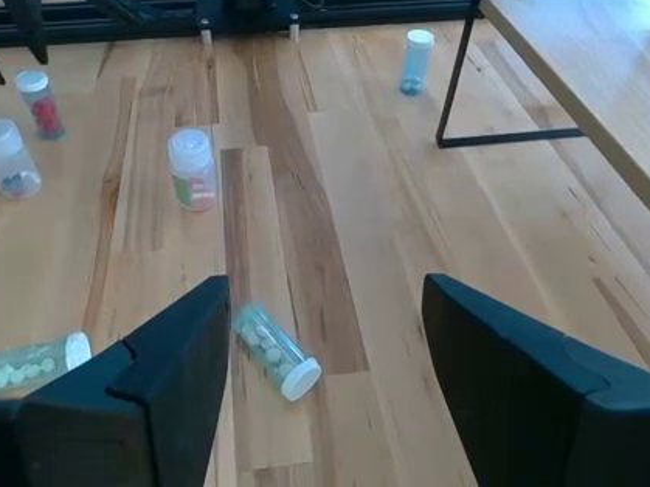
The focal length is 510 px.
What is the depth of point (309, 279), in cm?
36.6
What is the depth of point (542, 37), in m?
0.32
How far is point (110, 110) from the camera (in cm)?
50.4
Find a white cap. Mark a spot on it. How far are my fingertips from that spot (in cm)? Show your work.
Where the fingertips would meet: pixel (338, 295), depth: about 10.9 cm
White cap: pixel (303, 377), depth: about 29.6 cm
Forward = object depth - fingertip depth = 29.6 - 10.9 = 18.7 cm
Right of the fingertips: about -0.2 cm
Down from the fingertips: about 8.0 cm
Distance = sqrt(forward^2 + right^2 + down^2) = sqrt(18.7^2 + (-0.2)^2 + 8.0^2) = 20.3 cm
